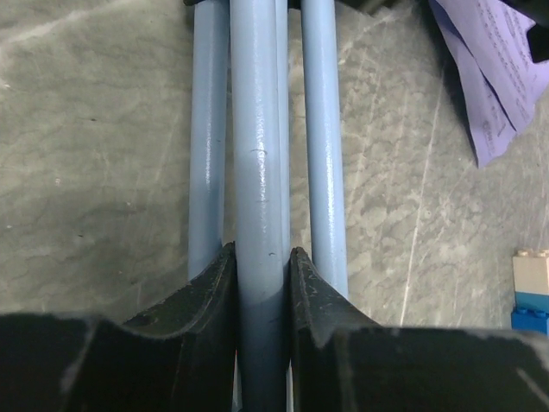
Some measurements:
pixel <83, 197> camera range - 13.4 centimetres.
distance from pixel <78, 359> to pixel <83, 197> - 11.4 centimetres.
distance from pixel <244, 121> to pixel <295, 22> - 12.0 centimetres.
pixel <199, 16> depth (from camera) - 14.4 centimetres.
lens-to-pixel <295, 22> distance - 19.7 centimetres.
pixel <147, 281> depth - 14.8 centimetres.
